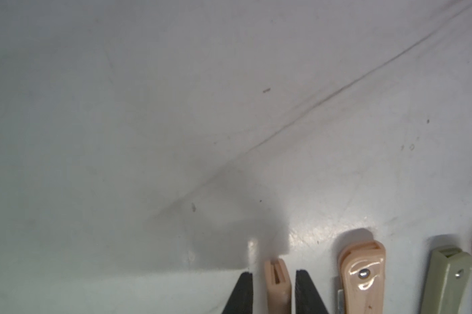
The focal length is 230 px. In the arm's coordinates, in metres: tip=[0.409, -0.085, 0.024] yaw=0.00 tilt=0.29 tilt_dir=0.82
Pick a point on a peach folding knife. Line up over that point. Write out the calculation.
Peach folding knife: at (276, 298)
Spot straight below the gripper: (261, 265)
Gap right in the picture ≈ 0.001 m
Gap up in the picture ≈ 0.006 m, after correcting for the viewing angle (in raw pixels, the point is below the landing spot)
Picture right, in the arm's axes = (cos(yaw), sin(yaw)) = (cos(0.00), sin(0.00)) = (1.000, 0.000)
Picture up, in the arm's axes = (-sin(yaw), cos(yaw)) = (0.000, 1.000)
Move = gap right * picture right + gap up * picture up = 0.001 * (1.000, 0.000) + 0.006 * (0.000, 1.000) = (0.001, 0.006) m
Target = tip + move = (0.409, -0.085) + (0.001, 0.006) = (0.410, -0.079) m
Length of the move = sqrt(0.001^2 + 0.006^2) = 0.006 m
Lined up before the move (within 0.02 m)? 0.006 < 0.02, so yes
